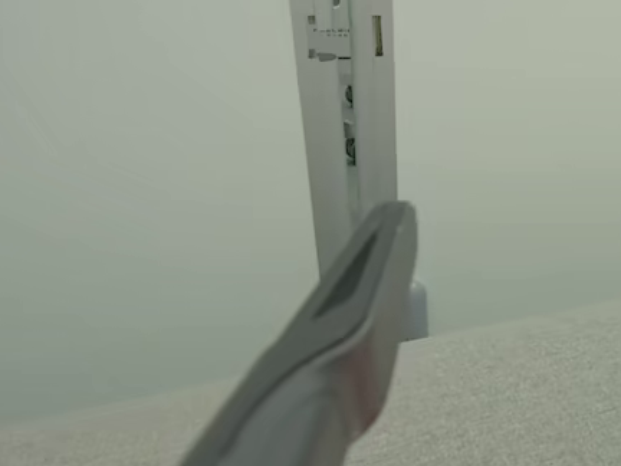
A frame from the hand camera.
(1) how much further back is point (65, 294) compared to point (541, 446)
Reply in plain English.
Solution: Relative to point (541, 446), point (65, 294) is further back by 14.0 inches.
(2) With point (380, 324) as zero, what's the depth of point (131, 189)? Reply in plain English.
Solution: The difference in camera distance, point (131, 189) minus point (380, 324), is 21.5 inches.
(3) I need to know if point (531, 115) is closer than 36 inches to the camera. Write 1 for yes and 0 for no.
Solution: 1
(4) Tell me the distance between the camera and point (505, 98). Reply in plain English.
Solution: The z-distance from the camera to point (505, 98) is 24.7 inches.
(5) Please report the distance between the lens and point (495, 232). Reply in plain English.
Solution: Point (495, 232) appears at a camera distance of 27.2 inches.
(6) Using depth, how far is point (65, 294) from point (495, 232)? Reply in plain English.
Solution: Straight-line distance, point (65, 294) to point (495, 232): 15.0 inches.
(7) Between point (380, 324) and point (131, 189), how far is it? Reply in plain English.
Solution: The Euclidean distance from point (131, 189) to point (380, 324) measures 22.4 inches.
